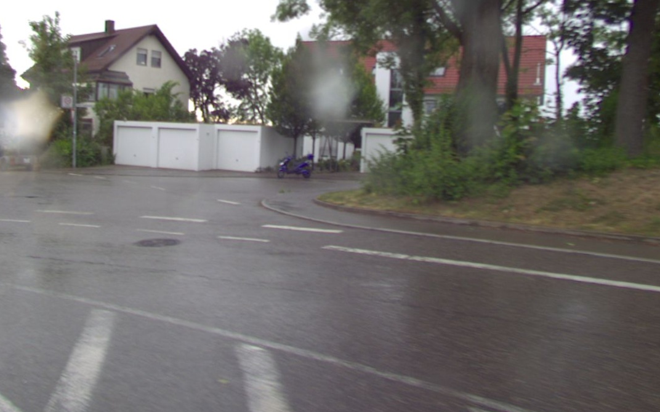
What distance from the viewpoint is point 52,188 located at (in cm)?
2045

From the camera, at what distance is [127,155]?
3517 cm

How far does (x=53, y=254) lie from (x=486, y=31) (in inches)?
417

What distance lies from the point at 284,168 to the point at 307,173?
1.23 metres

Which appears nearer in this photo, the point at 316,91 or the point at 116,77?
the point at 316,91

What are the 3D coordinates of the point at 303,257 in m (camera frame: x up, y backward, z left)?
(-0.65, -8.13, 0.36)

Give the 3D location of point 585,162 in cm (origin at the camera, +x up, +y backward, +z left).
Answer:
(81, -1200, -466)

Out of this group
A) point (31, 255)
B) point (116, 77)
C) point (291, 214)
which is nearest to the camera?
point (31, 255)

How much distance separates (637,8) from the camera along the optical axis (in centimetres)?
1298

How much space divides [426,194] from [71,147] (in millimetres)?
25193

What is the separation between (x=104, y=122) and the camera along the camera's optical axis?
34.5m

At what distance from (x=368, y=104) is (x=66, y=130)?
1998 centimetres

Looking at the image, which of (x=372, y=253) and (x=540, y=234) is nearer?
(x=372, y=253)

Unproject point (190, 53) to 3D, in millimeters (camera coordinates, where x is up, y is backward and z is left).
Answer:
(12451, -50111, 11736)

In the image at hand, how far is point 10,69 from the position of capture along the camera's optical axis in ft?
103

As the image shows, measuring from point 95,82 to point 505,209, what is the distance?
3592 cm

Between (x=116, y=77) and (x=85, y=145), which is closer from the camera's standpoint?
(x=85, y=145)

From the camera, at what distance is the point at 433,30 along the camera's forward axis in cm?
1489

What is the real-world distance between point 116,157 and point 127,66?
11174 mm

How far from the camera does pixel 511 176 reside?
476 inches

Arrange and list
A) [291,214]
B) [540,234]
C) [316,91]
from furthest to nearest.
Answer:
[316,91]
[291,214]
[540,234]

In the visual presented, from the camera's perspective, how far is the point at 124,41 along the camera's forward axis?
4470 centimetres

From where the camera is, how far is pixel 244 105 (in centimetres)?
5651
